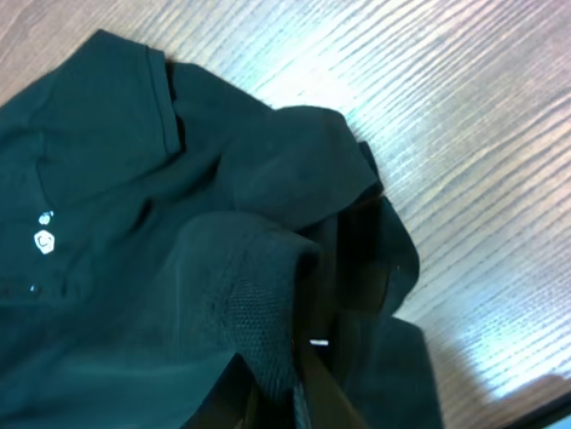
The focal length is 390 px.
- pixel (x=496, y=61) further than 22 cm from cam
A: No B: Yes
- B
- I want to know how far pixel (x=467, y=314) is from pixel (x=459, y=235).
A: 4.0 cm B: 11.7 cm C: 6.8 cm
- C
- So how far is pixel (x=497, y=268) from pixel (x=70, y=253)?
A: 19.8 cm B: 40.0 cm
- B
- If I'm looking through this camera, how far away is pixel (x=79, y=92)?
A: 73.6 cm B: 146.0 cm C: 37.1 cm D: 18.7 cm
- C
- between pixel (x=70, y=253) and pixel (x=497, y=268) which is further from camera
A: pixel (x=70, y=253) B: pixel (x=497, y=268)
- A
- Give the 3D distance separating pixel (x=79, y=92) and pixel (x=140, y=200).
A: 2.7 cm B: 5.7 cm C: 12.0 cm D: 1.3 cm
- C
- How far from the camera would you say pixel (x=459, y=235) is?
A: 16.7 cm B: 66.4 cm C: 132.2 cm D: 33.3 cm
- D
